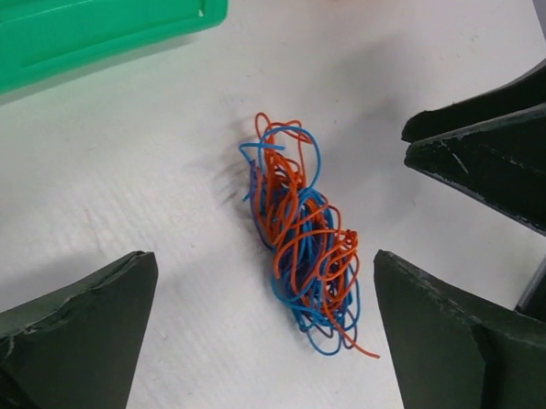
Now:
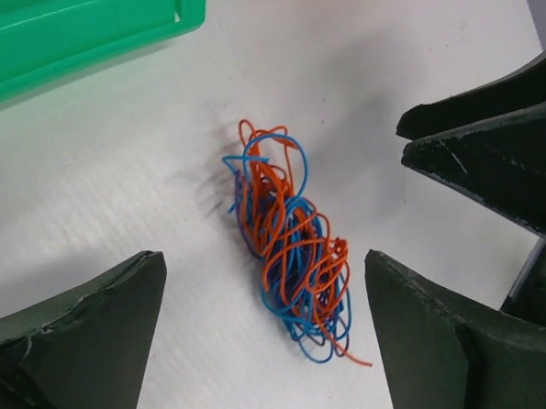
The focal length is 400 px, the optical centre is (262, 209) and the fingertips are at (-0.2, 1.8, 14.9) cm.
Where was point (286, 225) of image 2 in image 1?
[298, 215]
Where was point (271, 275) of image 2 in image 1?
[282, 264]
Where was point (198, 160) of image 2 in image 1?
[215, 150]
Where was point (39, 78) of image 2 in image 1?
[73, 61]
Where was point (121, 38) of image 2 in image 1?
[149, 28]
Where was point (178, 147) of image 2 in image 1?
[196, 137]
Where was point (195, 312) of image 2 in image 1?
[208, 298]
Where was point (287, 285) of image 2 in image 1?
[298, 274]
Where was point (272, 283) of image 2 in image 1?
[282, 273]
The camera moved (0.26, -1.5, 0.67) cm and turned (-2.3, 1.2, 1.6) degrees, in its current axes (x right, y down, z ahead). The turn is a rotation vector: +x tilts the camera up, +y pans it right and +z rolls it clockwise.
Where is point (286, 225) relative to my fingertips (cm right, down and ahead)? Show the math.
In image 1: (298, 215)
Lens distortion: small
Without the rotation = (298, 215) rotated by (2.3, -1.2, -1.6) degrees = (290, 198)
Disparity in y = 198 - 225 = -27 px
Pixels from centre = 198 - 209 = -11 px
Depth = (focal length * move down - pixels from centre * move ahead) / disparity = (400 * (-1.5) - (-11) * 0.67) / (-27) = (-600 - (-7.37)) / (-27) = -592.63 / (-27) = 21.9 cm
Right of the camera = (x - centre x) * depth / focal length = (286 - 262) * 21.9 / 400 = 1.3 cm
Down from the camera = (y - centre y) * depth / focal length = (225 - 209) * 21.9 / 400 = 0.9 cm
From the fingertips = (right, down, depth) - fingertips = (1.3, 0.9, 21.9) - (-0.2, 1.8, 14.9) = (1.5, -0.9, 7.0) cm
Between the fingers? no
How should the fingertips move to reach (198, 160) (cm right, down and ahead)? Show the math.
In image 1: (215, 150)
Lens distortion: small
Without the rotation = (215, 150) rotated by (2.3, -1.2, -1.6) degrees = (204, 135)
Disparity in y = 135 - 160 = -25 px
Pixels from centre = 135 - 209 = -74 px
Depth = (focal length * move down - pixels from centre * move ahead) / disparity = (400 * (-1.5) - (-74) * 0.67) / (-25) = (-600 - (-49.58)) / (-25) = -550.42 / (-25) = 22.0 cm
Right of the camera = (x - centre x) * depth / focal length = (198 - 262) * 22.0 / 400 = -3.5 cm
Down from the camera = (y - centre y) * depth / focal length = (160 - 209) * 22.0 / 400 = -2.7 cm
From the fingertips = (right, down, depth) - fingertips = (-3.5, -2.7, 22.0) - (-0.2, 1.8, 14.9) = (-3.3, -4.5, 7.1) cm
Between the fingers? no
